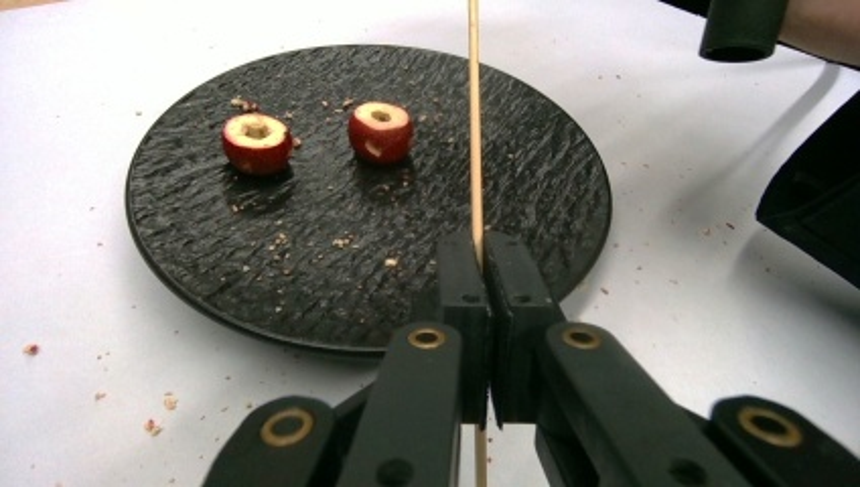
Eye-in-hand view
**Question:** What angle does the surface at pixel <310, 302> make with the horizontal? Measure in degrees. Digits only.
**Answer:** 19

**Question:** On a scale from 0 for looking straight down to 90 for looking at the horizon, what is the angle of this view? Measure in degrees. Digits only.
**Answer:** 42

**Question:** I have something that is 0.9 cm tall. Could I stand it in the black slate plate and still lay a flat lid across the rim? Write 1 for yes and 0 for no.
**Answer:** 1

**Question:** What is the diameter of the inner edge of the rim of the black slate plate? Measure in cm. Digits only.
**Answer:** 19.2

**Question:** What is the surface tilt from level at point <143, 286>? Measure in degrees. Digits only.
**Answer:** 0

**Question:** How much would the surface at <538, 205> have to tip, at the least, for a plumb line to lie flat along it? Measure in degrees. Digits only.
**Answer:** 76

